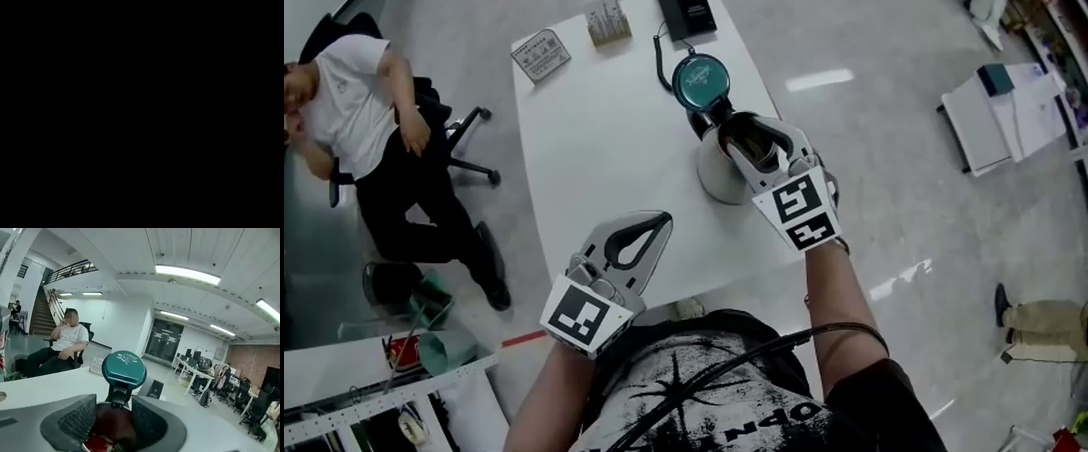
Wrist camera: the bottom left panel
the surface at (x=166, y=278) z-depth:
2.34 meters.
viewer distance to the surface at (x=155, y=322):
5.79 meters.
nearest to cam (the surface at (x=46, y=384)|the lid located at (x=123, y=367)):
The lid located at (x=123, y=367).
